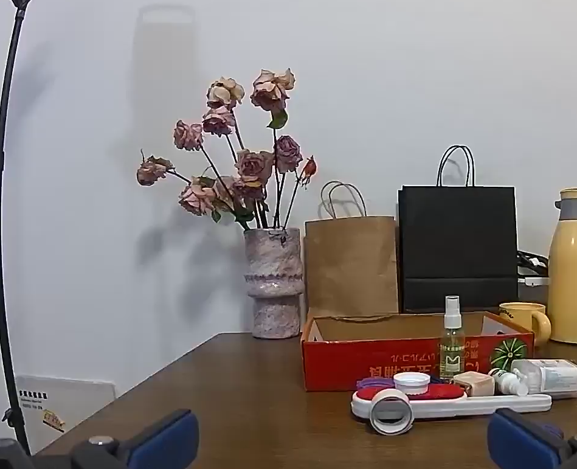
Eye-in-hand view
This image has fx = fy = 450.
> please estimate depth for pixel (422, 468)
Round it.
0.35 m
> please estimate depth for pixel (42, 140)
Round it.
1.23 m
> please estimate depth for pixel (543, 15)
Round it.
1.00 m
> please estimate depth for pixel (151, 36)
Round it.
1.18 m
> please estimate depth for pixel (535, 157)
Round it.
0.99 m
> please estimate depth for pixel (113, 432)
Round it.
0.46 m
